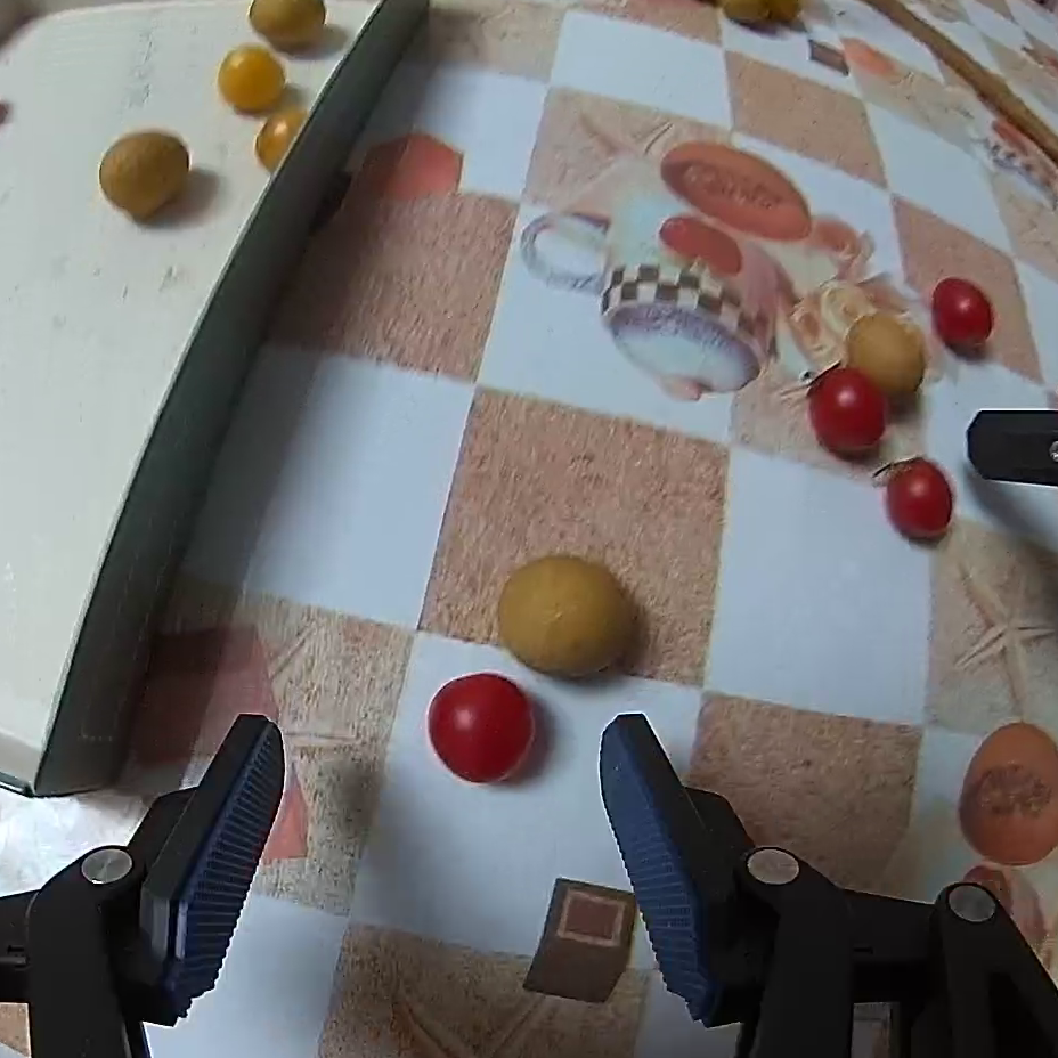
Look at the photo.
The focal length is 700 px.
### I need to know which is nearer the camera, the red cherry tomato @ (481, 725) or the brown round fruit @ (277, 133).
the red cherry tomato

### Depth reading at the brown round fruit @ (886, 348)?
15.3 cm

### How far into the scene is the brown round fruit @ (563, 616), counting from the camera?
13.3 cm

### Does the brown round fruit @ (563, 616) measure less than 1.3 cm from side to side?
no

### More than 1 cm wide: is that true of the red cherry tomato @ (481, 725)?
yes

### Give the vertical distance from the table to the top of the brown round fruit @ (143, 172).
2.7 cm

